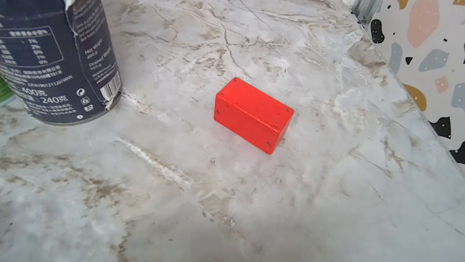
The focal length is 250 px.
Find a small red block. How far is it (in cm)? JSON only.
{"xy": [248, 111], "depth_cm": 19.0}
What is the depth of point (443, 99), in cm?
31.9
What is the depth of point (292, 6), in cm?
37.2
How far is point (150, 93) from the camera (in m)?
0.224
